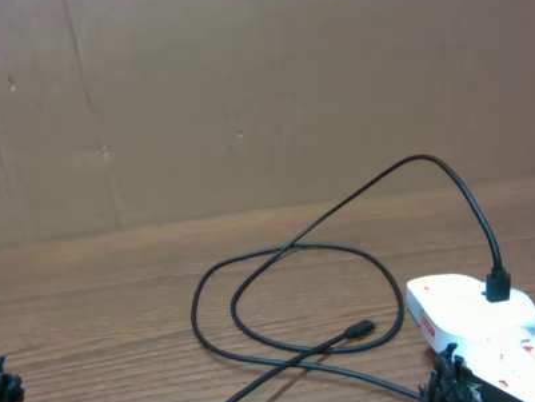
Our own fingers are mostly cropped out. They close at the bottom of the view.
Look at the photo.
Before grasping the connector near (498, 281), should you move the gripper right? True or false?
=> true
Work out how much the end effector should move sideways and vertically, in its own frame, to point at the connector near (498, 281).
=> 7 in to the right and 3 in down
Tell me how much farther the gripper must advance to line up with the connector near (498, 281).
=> 7 in
